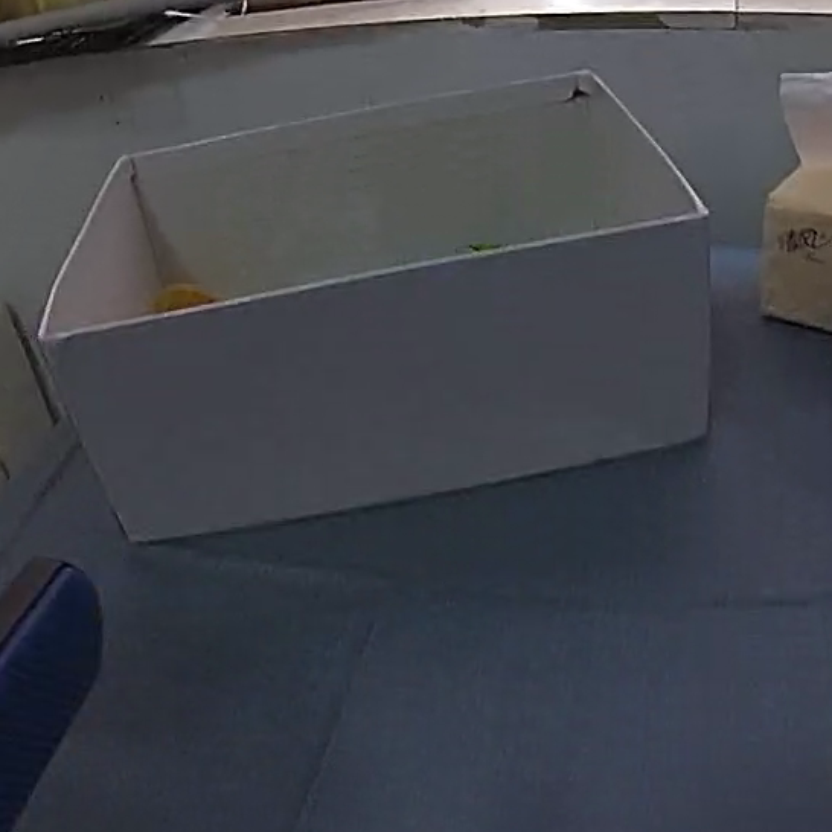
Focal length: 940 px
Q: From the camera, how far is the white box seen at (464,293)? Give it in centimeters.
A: 37.4 cm
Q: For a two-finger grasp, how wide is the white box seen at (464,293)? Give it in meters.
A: 0.278 m
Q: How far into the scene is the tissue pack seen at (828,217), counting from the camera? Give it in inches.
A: 18.0 in
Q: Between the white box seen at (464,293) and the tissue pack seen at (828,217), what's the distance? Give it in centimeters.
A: 20.7 cm
